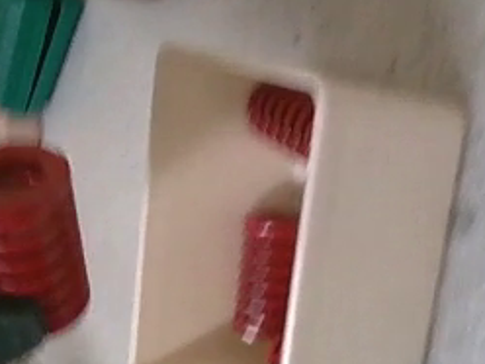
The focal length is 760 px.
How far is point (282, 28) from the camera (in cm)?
34.8
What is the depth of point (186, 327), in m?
0.336
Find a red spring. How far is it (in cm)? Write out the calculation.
Pixel: (10, 192)
Opposite edges: (5, 147), (31, 297)
Apparent size = √((31 − 5)² + (297 − 147)²) = 152 px
Physical size ≈ 3.8 cm
Distance from the camera = focal length × physical size / apparent size = 760 × 3.8 / 152 = 19.0 cm
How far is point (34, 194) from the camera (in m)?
0.180
